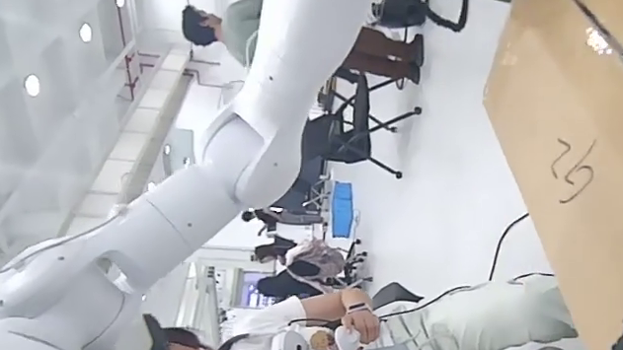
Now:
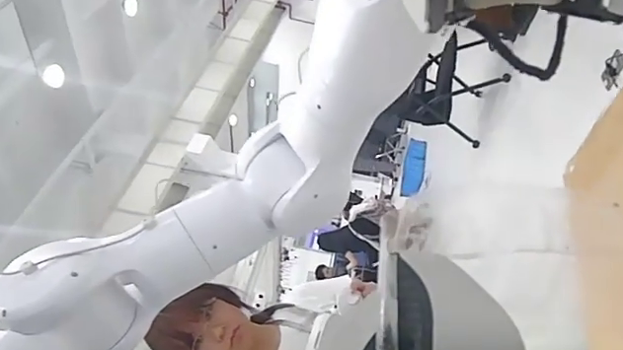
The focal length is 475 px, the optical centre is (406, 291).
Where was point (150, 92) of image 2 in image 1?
[60, 169]
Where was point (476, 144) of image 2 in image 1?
[399, 175]
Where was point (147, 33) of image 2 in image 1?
[52, 111]
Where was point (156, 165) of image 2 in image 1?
hidden
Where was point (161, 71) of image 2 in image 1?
[69, 147]
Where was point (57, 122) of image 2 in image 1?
out of view
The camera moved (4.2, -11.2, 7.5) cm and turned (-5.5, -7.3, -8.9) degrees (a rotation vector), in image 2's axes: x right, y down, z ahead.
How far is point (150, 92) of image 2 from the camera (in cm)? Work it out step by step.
Match in image 1: (60, 169)
Lens distortion: too large to triangulate
Depth ≈ 535.3 cm
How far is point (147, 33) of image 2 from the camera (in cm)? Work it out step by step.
Match in image 1: (52, 111)
Lens distortion: too large to triangulate
Depth ≈ 508.6 cm
